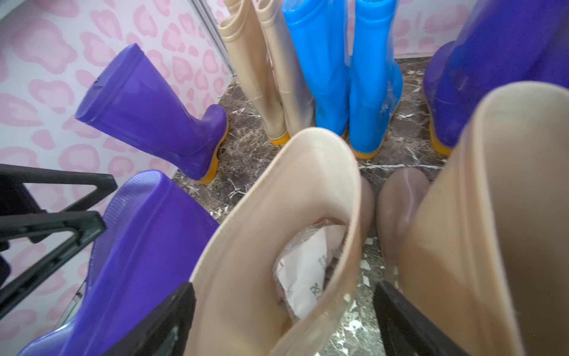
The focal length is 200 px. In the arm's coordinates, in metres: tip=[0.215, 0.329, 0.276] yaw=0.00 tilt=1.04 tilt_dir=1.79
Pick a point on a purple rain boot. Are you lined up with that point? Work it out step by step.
Purple rain boot: pixel (131, 105)
Spot straight below the gripper: (313, 297)
Offset right in the picture ≈ -0.292 m
Offset up in the picture ≈ 0.271 m
Picture right, in the arm's axes = (cos(yaw), sin(yaw)) = (cos(0.00), sin(0.00)) = (1.000, 0.000)
Picture up, in the arm's axes = (-sin(yaw), cos(yaw)) = (0.000, 1.000)
Move = offset right × picture right + offset up × picture up = -0.292 × (1.000, 0.000) + 0.271 × (0.000, 1.000) = (-0.292, 0.271) m
Goal = tip + move = (0.215, 0.329) + (-0.292, 0.271) = (-0.077, 0.600) m
Length of the move = √((-0.292)² + 0.271²) = 0.398 m
Lined up (within 0.02 m)? 0.398 ≥ 0.02, so no
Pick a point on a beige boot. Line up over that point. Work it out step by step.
Beige boot: pixel (240, 27)
Spot straight below the gripper: (313, 297)
Offset right in the picture ≈ -0.064 m
Offset up in the picture ≈ 0.294 m
Picture right, in the arm's axes = (cos(yaw), sin(yaw)) = (cos(0.00), sin(0.00)) = (1.000, 0.000)
Picture up, in the arm's axes = (-sin(yaw), cos(yaw)) = (0.000, 1.000)
Move = offset right × picture right + offset up × picture up = -0.064 × (1.000, 0.000) + 0.294 × (0.000, 1.000) = (-0.064, 0.294) m
Goal = tip + move = (0.215, 0.329) + (-0.064, 0.294) = (0.151, 0.623) m
Length of the move = √((-0.064)² + 0.294²) = 0.301 m
Lined up to begin with (within 0.02 m)? 0.301 ≥ 0.02, so no
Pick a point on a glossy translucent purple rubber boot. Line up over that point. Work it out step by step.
Glossy translucent purple rubber boot: pixel (510, 46)
Spot straight below the gripper: (313, 297)
Offset right in the picture ≈ 0.201 m
Offset up in the picture ≈ 0.190 m
Picture right, in the arm's axes = (cos(yaw), sin(yaw)) = (cos(0.00), sin(0.00)) = (1.000, 0.000)
Picture up, in the arm's axes = (-sin(yaw), cos(yaw)) = (0.000, 1.000)
Move = offset right × picture right + offset up × picture up = 0.201 × (1.000, 0.000) + 0.190 × (0.000, 1.000) = (0.201, 0.190) m
Goal = tip + move = (0.215, 0.329) + (0.201, 0.190) = (0.416, 0.519) m
Length of the move = √(0.201² + 0.190²) = 0.277 m
Lined up to begin with (within 0.02 m)? 0.277 ≥ 0.02, so no
